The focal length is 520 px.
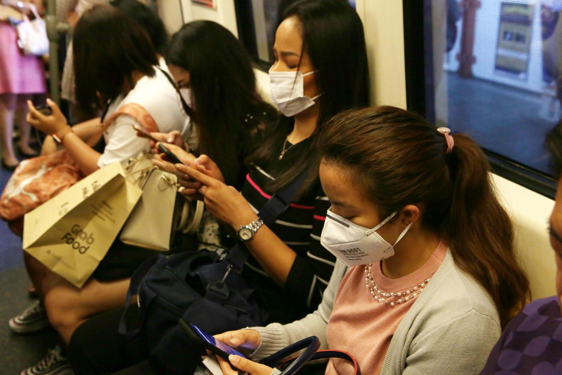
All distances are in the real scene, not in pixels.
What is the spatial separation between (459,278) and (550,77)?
658mm

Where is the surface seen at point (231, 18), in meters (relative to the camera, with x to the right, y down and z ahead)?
(-0.33, -1.12, 3.47)

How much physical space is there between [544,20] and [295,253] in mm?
989

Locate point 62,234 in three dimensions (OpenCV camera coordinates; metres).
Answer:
(-0.84, 0.18, 2.02)

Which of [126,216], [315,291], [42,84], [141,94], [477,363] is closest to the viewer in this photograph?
[477,363]

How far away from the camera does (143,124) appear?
237 centimetres

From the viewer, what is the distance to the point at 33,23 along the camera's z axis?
15.3 ft

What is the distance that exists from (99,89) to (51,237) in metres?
0.94

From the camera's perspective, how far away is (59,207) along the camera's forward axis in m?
2.05

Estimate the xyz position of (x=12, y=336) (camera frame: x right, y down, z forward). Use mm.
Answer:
(-1421, 787, 2770)

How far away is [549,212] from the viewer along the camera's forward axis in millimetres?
1380

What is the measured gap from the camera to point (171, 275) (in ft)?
5.58

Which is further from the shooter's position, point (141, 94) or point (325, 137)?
point (141, 94)

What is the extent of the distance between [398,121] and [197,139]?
140 centimetres

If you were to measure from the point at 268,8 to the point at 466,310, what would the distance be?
250 cm

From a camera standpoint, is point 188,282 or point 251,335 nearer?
point 251,335

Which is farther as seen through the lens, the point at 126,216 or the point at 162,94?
the point at 162,94

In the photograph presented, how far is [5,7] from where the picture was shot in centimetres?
454

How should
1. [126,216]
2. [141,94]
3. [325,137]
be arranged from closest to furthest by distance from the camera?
[325,137]
[126,216]
[141,94]

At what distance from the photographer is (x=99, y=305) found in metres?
2.12

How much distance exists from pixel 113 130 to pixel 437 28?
1.53 meters

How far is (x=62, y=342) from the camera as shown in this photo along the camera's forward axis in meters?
2.50

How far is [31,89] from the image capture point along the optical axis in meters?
4.89
